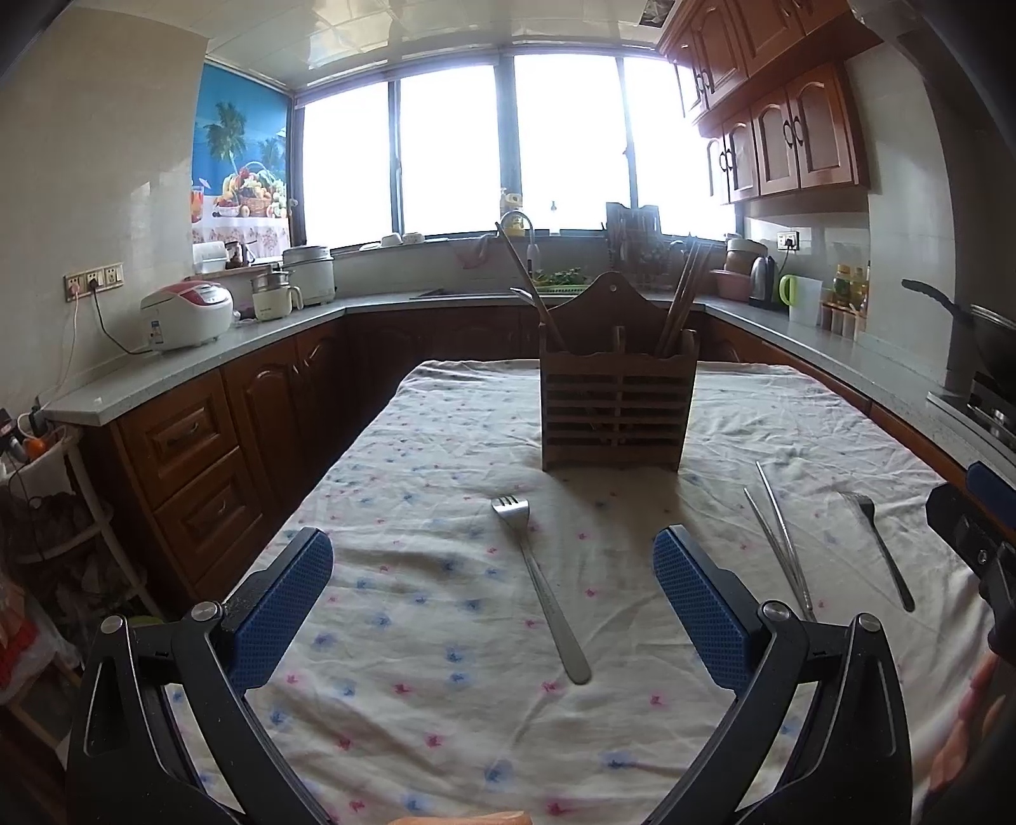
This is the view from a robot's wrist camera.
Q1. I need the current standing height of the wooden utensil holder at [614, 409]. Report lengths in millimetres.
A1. 106mm.

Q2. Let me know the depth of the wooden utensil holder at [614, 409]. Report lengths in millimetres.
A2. 345mm.

